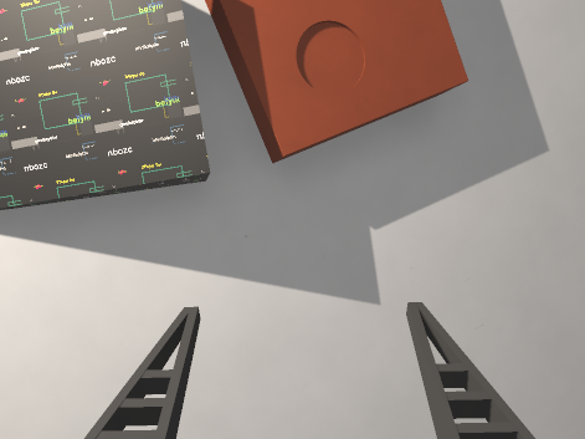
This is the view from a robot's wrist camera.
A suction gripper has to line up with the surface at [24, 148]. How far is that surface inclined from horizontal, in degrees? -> 22
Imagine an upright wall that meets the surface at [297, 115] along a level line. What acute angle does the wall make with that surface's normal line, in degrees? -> 0
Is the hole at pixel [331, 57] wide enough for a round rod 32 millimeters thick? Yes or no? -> yes
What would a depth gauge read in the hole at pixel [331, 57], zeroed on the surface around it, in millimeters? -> 4
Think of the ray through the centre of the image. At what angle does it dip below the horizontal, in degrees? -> 78
